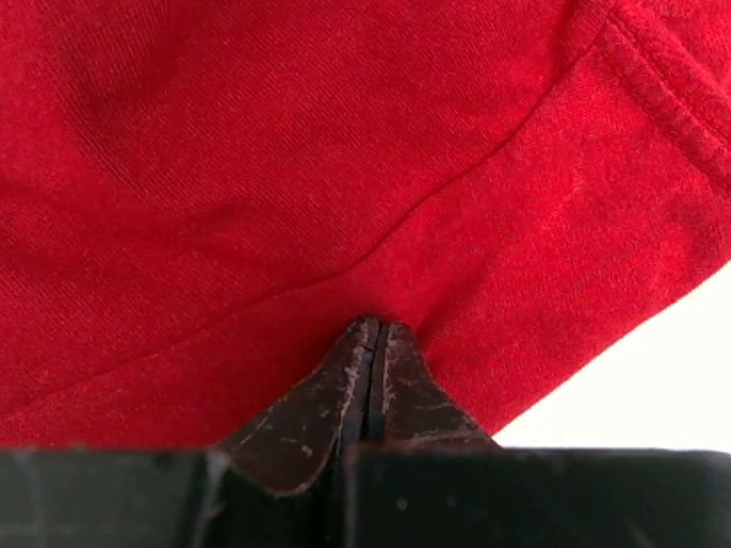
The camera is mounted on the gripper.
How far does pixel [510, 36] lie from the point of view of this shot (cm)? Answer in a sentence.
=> That's 13.5 centimeters.
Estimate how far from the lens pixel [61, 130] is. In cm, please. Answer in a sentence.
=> It's roughly 12.1 centimeters from the lens.
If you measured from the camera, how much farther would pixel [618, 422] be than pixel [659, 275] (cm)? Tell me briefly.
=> 2.9 centimeters more distance.
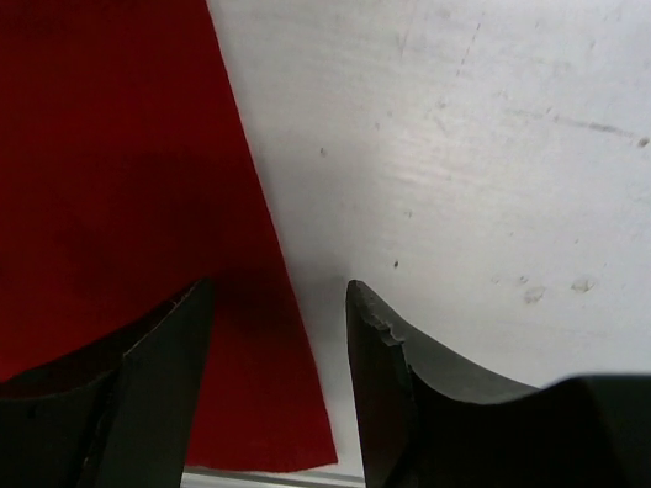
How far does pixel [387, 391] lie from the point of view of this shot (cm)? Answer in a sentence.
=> That's 8.8 centimeters.
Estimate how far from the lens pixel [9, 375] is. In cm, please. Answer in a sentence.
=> It's roughly 16.2 centimeters from the lens.
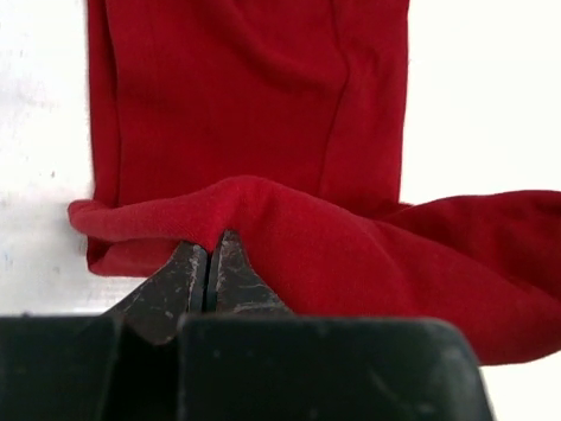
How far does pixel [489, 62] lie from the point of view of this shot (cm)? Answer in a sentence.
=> That's 39.1 centimeters.
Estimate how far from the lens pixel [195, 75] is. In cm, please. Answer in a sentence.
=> It's roughly 27.7 centimeters from the lens.
